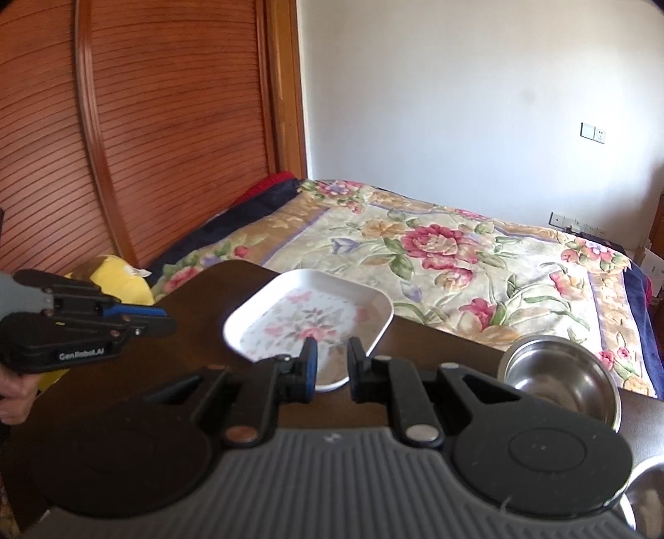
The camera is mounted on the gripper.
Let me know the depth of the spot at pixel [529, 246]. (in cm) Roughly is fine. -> 95 cm.
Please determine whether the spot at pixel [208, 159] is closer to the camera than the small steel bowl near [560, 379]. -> No.
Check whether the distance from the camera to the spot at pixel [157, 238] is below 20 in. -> No.
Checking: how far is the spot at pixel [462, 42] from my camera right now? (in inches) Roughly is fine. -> 51 in.
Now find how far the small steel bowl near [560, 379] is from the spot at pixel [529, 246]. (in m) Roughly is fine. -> 0.90 m.
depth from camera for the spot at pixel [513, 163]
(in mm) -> 1532 mm.
